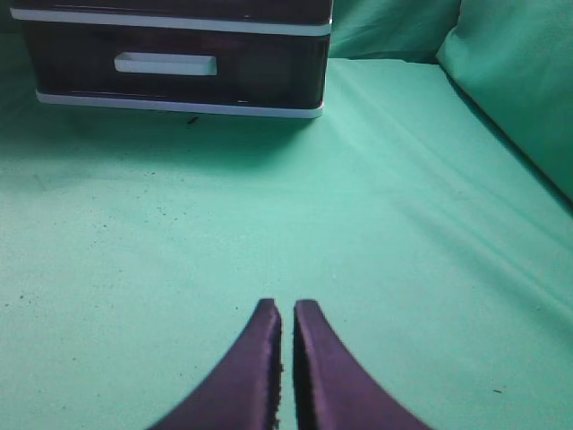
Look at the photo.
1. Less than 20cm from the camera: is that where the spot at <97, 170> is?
nope
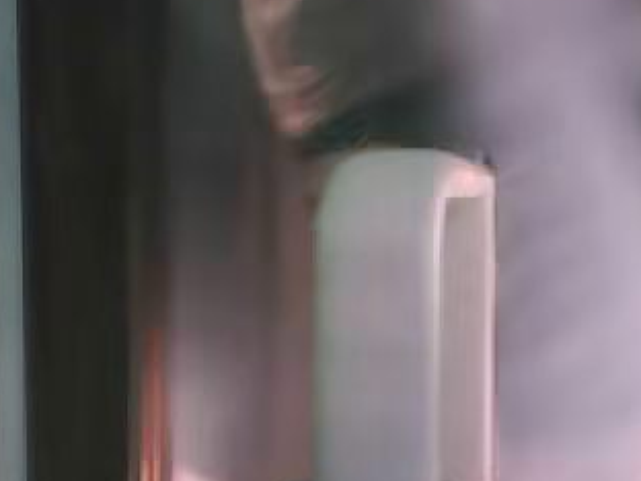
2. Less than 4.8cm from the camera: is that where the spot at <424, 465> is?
nope
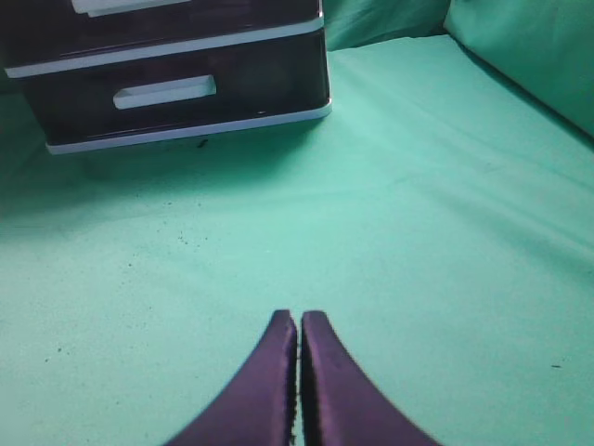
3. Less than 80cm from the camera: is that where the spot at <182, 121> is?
yep
